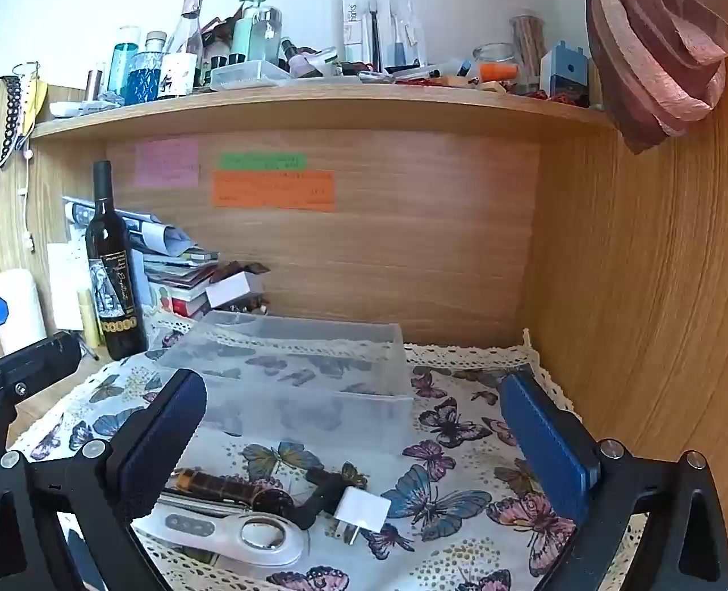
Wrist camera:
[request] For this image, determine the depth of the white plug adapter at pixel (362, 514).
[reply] I'd say 8.8 in.
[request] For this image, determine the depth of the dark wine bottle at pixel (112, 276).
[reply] I'd say 15.4 in.
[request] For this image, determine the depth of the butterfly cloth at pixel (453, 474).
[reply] I'd say 11.8 in.
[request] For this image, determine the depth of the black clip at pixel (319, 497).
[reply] I'd say 9.8 in.
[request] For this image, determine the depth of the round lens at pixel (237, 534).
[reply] I'd say 7.5 in.
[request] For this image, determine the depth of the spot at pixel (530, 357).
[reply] I'd say 17.8 in.
